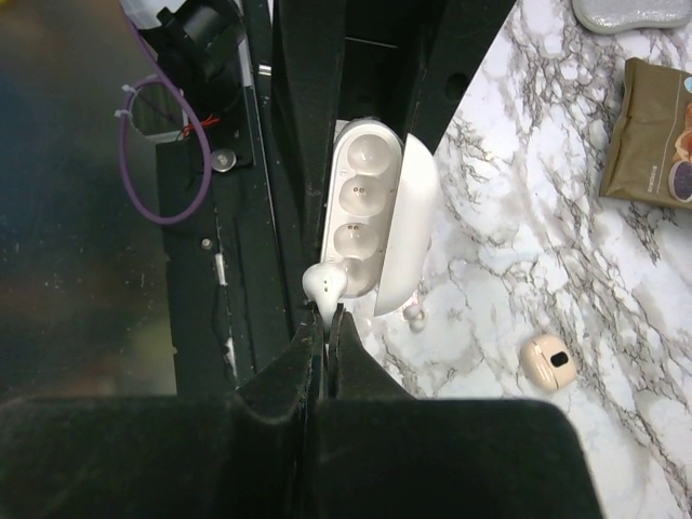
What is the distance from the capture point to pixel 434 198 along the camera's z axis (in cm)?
14.1

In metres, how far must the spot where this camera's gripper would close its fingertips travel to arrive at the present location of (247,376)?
0.321

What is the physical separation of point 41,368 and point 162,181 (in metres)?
0.236

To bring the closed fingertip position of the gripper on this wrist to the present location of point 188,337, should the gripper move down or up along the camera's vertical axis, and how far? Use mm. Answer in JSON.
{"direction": "down", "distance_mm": 61}

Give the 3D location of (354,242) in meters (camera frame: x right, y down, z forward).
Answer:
(0.002, -0.007, 0.158)

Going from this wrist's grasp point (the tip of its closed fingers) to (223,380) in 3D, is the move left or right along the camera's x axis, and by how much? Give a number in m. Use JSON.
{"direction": "left", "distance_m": 0.124}

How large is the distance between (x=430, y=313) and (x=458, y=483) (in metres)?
0.435

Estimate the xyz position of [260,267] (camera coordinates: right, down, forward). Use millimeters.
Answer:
(-98, 6, 469)

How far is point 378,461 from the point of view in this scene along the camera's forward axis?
3.1cm

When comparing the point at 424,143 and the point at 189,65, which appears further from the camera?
the point at 189,65

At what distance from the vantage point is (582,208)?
485 millimetres

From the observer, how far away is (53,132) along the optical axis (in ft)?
1.660

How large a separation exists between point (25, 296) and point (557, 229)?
0.594m

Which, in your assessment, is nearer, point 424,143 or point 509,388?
point 424,143

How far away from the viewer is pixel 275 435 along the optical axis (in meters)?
0.046

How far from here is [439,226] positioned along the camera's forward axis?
47.9 centimetres

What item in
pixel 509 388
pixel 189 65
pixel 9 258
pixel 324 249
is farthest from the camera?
pixel 9 258

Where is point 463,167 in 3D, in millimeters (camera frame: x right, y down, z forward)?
(134, -111, 498)

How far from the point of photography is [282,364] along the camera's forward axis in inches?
3.70

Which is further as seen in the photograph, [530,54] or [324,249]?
[530,54]

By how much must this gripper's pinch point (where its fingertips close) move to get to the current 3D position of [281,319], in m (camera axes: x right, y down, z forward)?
(-0.066, 0.042, 0.307)

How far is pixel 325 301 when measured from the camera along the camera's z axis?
13.8cm

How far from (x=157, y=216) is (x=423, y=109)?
1.283 feet

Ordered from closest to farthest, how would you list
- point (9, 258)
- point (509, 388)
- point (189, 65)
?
point (189, 65), point (509, 388), point (9, 258)

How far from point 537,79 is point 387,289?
50.0cm

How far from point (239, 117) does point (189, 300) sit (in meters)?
0.224

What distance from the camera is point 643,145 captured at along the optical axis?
1.526ft
